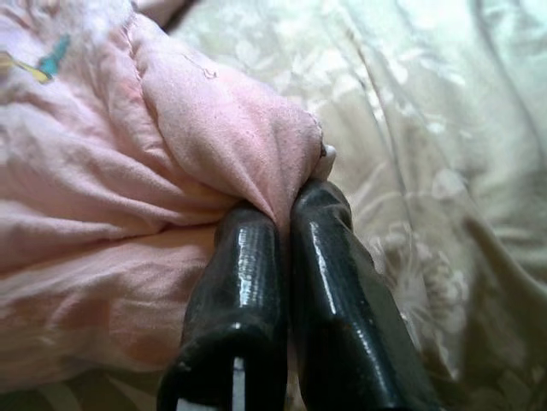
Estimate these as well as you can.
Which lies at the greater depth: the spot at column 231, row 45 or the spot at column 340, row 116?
the spot at column 231, row 45

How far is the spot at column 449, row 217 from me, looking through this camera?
around 0.211 meters

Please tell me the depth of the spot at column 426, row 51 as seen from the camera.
around 0.330 meters

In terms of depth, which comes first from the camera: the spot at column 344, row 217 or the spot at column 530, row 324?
the spot at column 344, row 217

